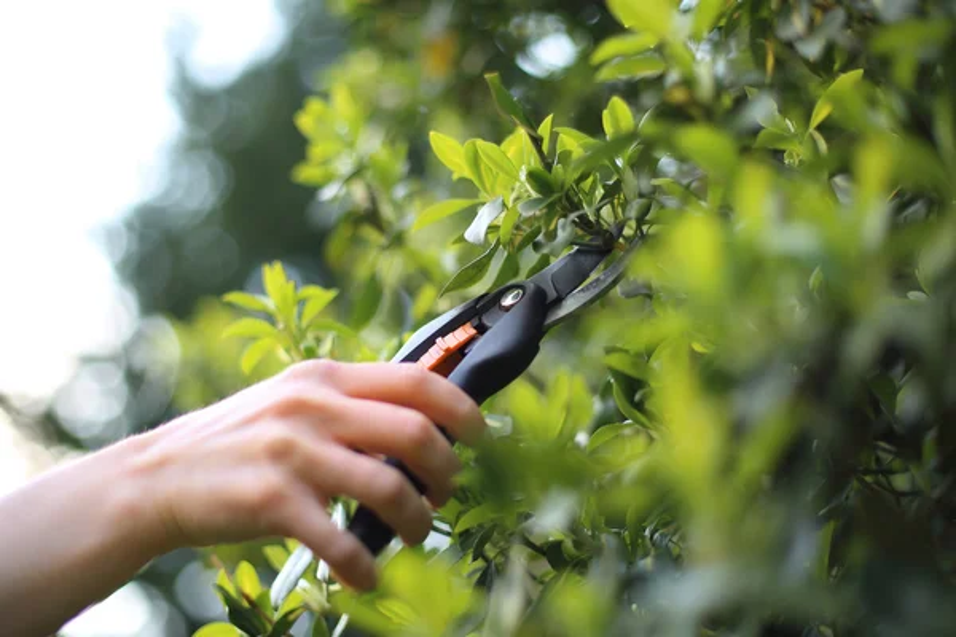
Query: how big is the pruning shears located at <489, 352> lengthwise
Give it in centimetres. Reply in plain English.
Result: It's about 19.4cm long.
